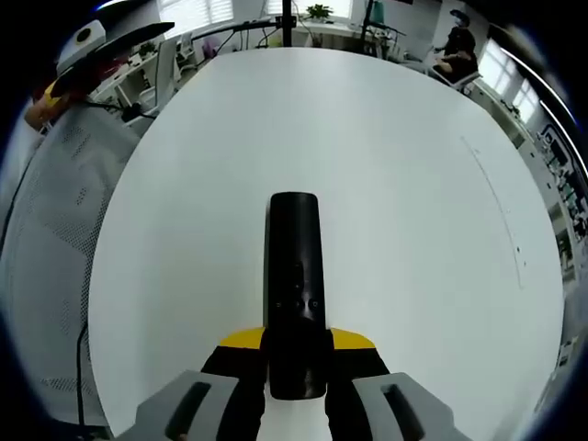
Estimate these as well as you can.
Q1. what is distance of the point at [223, 391] to the camera
A1. 47 mm

Q2. Give me the depth of the long black remote control at [293, 276].
A2. 118 mm

Q3. Report the depth value at the point at [329, 284].
A3. 140 mm

